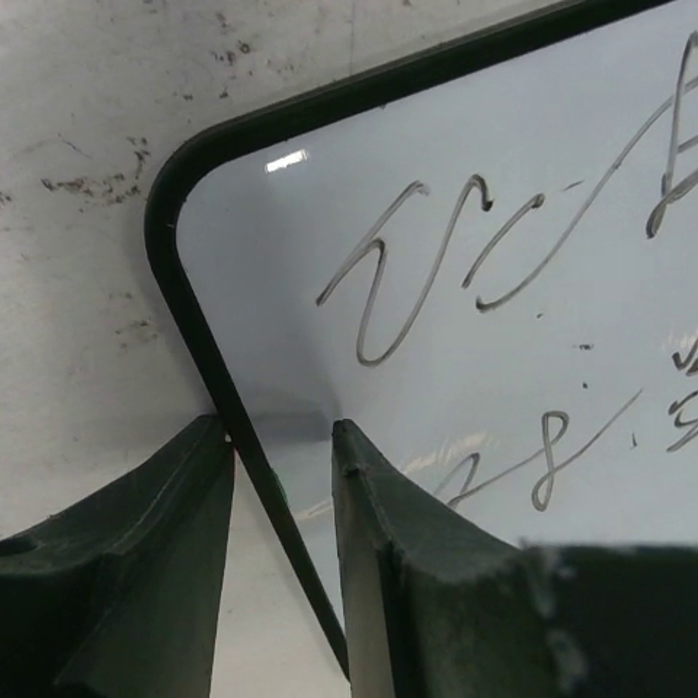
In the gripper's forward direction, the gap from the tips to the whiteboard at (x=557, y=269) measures 29mm.
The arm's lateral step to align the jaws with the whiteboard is 66mm right.
